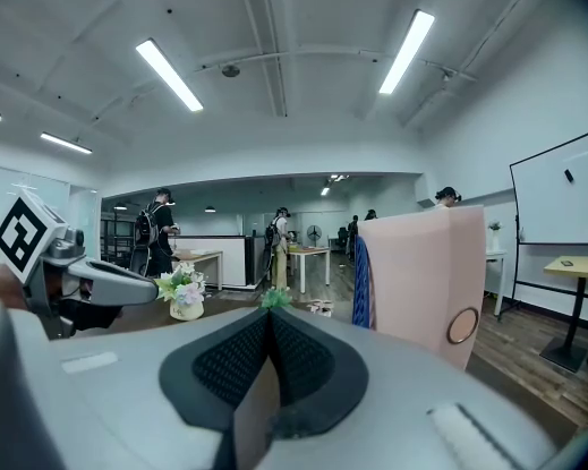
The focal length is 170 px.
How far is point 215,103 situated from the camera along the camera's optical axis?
96.19 inches

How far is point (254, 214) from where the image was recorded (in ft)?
17.644

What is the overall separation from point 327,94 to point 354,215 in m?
3.791

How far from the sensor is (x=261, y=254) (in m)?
3.436

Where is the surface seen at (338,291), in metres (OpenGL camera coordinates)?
(0.779, -0.988, -2.934)

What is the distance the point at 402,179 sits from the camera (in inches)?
139.80

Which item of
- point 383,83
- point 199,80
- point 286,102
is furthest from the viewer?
point 286,102

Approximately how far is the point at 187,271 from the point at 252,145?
117.46 inches

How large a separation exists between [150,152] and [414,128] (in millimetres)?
5830

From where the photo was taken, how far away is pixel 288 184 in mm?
5391

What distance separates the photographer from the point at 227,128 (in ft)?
9.404

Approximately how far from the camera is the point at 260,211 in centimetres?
539.0

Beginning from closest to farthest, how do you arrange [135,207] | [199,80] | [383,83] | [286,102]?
1. [383,83]
2. [199,80]
3. [286,102]
4. [135,207]

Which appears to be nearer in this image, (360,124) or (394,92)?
(394,92)

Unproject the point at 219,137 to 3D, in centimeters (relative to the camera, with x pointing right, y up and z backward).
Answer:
(-145.6, 194.6, -288.1)

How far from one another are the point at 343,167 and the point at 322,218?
2.816 m

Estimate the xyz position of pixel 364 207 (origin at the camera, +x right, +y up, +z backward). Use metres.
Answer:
(2.298, 0.859, -5.417)

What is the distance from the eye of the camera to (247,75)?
1.931m

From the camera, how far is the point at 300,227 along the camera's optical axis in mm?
5613

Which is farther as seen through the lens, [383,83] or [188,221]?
[188,221]

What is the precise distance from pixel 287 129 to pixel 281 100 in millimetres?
550

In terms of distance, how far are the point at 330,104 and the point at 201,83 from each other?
2.307m

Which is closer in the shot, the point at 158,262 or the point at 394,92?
the point at 158,262
